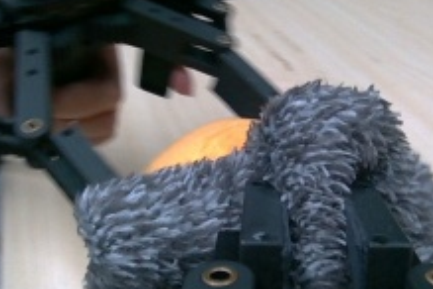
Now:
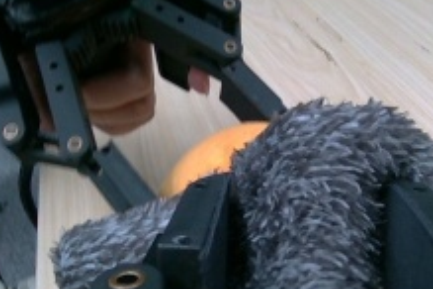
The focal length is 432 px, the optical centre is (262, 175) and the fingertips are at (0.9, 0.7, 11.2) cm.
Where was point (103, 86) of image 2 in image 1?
[76, 94]
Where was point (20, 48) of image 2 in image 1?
out of view
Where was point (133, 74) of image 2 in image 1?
[107, 85]
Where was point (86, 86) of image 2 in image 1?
[59, 91]
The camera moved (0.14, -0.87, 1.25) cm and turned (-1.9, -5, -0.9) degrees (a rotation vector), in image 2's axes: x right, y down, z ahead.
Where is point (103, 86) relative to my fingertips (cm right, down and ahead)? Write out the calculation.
Same point in image 1: (76, 94)
Lens distortion: small, but the parallax is too slight for a reliable depth
Depth ≈ 21.1 cm
Right of the camera = (x - centre x) * depth / focal length = (103 - 262) * 21.1 / 432 = -7.8 cm
Down from the camera = (y - centre y) * depth / focal length = (86 - 175) * 21.1 / 432 = -4.3 cm
Offset = (right, down, depth) - fingertips = (-7.8, -4.3, 21.1) - (0.9, 0.7, 11.2) = (-8.7, -5.0, 9.9) cm
Between the fingers? no
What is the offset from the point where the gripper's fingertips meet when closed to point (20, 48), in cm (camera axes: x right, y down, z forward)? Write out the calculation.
Same point in image 1: out of view, so can't triangulate
Depth ≈ 17.3 cm
Right of the camera ≈ -9.8 cm
Down from the camera ≈ -5.2 cm
Offset = (right, down, depth) - fingertips = (-9.8, -5.2, 17.3) - (0.9, 0.7, 11.2) = (-10.7, -5.9, 6.1) cm
Between the fingers? no
